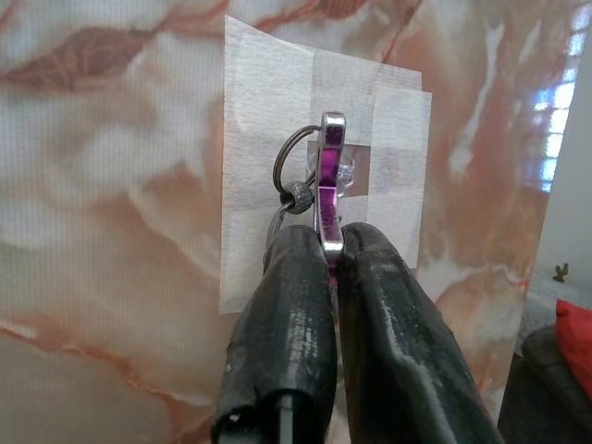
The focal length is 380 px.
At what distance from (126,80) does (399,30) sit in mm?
110

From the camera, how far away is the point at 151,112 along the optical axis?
114 millimetres

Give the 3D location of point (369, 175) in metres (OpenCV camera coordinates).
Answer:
(0.033, -0.017, 0.163)

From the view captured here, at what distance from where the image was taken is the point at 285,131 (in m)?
0.137

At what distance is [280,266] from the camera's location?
7.1 centimetres

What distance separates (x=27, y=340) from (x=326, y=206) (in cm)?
9.8

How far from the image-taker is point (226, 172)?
12.9 centimetres

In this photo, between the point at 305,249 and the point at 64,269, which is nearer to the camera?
the point at 305,249

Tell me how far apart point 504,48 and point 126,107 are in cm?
18.4

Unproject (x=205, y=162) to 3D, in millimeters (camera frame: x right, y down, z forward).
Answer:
(-29, -17, 125)

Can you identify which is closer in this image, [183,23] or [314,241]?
[314,241]

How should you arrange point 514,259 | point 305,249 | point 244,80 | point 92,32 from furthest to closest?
point 514,259
point 244,80
point 92,32
point 305,249

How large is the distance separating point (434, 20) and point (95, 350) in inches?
7.31

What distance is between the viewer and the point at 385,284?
0.223 feet

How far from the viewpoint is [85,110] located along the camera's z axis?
0.106m

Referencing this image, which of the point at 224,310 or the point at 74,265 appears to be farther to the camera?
the point at 224,310

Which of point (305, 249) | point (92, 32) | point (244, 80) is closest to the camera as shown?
point (305, 249)

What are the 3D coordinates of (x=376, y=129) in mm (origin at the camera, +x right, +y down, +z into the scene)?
(35, -37, 160)

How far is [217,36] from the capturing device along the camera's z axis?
0.119 meters

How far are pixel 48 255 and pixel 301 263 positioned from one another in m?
0.082

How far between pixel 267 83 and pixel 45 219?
8.1 cm

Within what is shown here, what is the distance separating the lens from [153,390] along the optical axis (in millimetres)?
135

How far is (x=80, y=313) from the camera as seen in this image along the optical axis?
0.117 m
